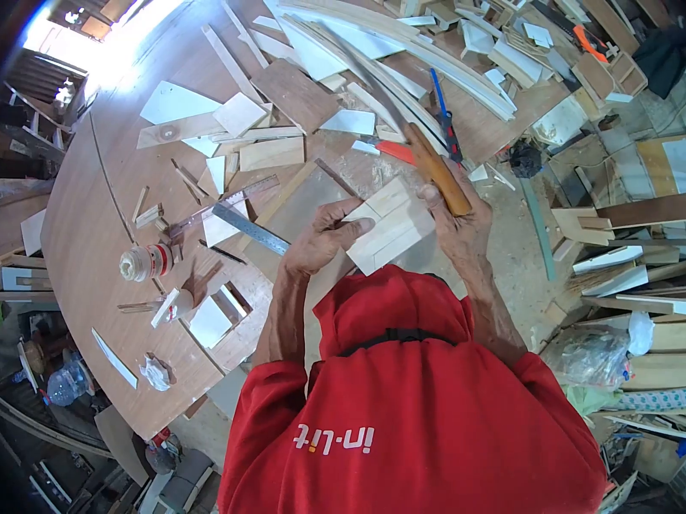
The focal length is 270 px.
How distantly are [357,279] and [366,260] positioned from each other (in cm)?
23.1

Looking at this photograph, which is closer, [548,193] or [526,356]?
[526,356]

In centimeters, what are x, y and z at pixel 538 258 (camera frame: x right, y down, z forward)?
(113.1, -0.2, 123.2)

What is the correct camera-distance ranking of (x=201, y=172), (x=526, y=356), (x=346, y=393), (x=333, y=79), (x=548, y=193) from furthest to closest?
(x=548, y=193), (x=201, y=172), (x=333, y=79), (x=526, y=356), (x=346, y=393)

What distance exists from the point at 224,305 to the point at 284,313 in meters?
0.271

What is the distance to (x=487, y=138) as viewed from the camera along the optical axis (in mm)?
468

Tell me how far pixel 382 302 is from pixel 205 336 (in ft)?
1.376

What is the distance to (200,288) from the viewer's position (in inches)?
22.47

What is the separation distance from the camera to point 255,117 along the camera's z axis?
0.482m

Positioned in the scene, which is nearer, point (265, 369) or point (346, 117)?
point (265, 369)

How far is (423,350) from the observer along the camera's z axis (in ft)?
1.006

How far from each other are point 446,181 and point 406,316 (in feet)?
0.706

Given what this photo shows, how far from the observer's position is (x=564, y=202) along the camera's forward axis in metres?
1.157

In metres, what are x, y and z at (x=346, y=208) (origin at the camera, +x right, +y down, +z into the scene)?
(0.004, -0.064, 0.345)

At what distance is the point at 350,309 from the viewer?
1.539 feet

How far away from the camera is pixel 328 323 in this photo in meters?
0.471

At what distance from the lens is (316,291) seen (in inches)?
21.20

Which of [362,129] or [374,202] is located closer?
[374,202]

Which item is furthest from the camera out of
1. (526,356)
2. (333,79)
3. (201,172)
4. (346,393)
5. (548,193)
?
(548,193)

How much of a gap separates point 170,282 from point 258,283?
0.885 feet

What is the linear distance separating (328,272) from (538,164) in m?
1.320

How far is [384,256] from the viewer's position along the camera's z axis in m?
0.363

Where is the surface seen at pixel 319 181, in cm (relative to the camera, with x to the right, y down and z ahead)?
(-4.6, -14.7, 50.1)
